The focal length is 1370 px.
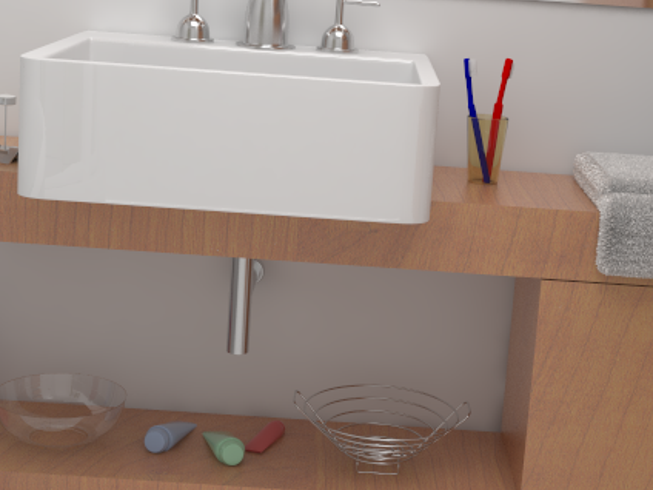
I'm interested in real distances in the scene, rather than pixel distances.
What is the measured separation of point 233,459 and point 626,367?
0.73 metres

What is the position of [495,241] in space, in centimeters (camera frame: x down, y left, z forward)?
(-1, -29, 233)

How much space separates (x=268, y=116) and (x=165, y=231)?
0.35 meters

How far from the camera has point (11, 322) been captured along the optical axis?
109 inches

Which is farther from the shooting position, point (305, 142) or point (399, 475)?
point (399, 475)

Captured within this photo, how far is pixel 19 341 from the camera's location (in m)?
2.77

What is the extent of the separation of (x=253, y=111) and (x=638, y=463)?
3.10ft

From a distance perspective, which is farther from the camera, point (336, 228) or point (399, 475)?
point (399, 475)

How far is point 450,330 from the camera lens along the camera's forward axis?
108 inches

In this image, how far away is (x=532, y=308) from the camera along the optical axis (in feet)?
8.00

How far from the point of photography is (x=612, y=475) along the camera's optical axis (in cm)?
242

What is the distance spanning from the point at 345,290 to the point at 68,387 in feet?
1.89

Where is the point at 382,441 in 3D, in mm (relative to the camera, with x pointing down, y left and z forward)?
(375, -108, 2625)

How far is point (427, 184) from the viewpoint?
2138 millimetres

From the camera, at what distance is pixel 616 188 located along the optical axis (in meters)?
2.32

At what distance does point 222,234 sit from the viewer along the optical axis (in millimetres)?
2341

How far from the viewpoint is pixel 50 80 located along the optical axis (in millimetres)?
2099

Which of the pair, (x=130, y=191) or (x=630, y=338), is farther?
(x=630, y=338)

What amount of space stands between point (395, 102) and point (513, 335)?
753 millimetres

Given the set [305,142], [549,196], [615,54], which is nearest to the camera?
[305,142]

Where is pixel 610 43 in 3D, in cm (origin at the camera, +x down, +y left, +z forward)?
(-39, -55, 260)

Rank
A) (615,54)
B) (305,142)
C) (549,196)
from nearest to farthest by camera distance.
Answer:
(305,142), (549,196), (615,54)

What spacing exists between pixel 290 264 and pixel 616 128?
0.69 metres
